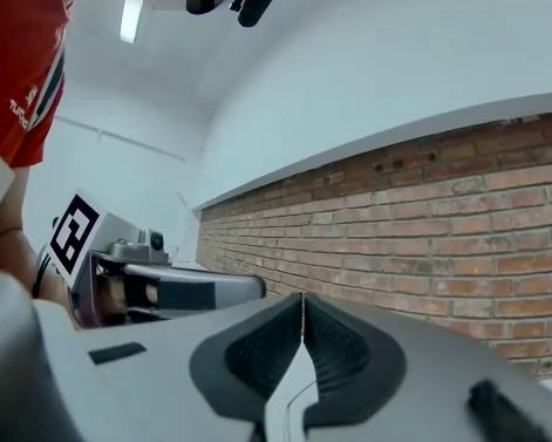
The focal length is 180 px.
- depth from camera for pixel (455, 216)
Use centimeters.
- about 36.0 centimeters
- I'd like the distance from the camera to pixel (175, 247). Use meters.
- about 2.132 meters
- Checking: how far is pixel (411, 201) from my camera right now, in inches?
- about 18.6 inches
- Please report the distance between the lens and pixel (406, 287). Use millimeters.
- about 449 millimeters
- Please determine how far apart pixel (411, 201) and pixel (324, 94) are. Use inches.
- about 23.8 inches
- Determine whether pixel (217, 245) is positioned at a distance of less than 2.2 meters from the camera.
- yes
